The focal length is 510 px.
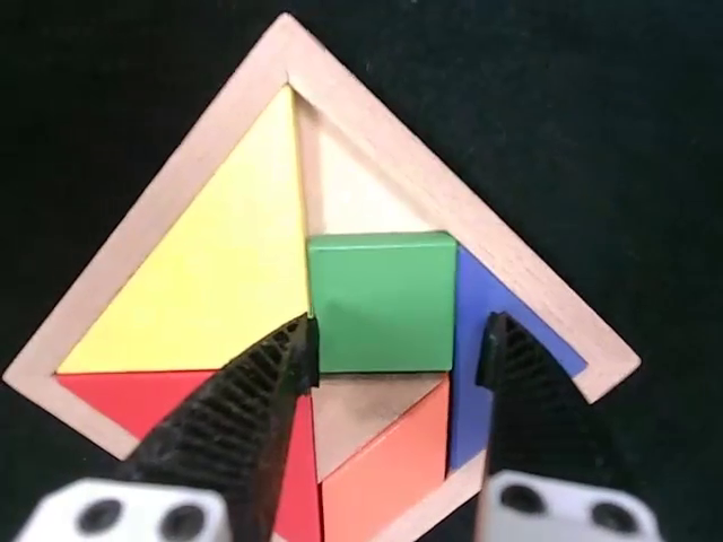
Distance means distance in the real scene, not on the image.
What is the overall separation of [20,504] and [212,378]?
10.6 cm

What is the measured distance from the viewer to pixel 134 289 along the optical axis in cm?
13.1

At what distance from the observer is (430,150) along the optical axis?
12.2cm

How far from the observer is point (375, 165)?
12.4 cm

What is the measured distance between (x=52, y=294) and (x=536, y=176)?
0.13 metres

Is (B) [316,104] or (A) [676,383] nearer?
(B) [316,104]

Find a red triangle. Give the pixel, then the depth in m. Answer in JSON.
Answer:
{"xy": [125, 395], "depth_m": 0.141}

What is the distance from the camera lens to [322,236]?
5.13 inches

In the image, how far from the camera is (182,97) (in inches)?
4.74

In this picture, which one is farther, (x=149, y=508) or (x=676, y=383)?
(x=676, y=383)

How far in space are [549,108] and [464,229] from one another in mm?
34

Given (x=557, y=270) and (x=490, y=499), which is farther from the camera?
(x=557, y=270)

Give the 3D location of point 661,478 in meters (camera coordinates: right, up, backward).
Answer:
(0.094, -0.066, -0.158)

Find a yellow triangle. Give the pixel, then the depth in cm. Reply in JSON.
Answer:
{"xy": [216, 272], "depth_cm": 12.9}

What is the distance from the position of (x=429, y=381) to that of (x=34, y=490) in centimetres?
12.4

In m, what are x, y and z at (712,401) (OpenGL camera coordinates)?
(0.104, -0.040, -0.149)

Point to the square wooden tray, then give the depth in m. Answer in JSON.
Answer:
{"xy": [452, 200], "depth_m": 0.124}

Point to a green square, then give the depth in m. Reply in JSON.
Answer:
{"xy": [383, 298], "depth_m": 0.130}

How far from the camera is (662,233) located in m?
0.13

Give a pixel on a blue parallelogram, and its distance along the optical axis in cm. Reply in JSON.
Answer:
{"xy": [469, 296], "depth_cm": 13.3}

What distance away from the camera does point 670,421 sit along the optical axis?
151mm

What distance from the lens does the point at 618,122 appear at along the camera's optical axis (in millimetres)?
123
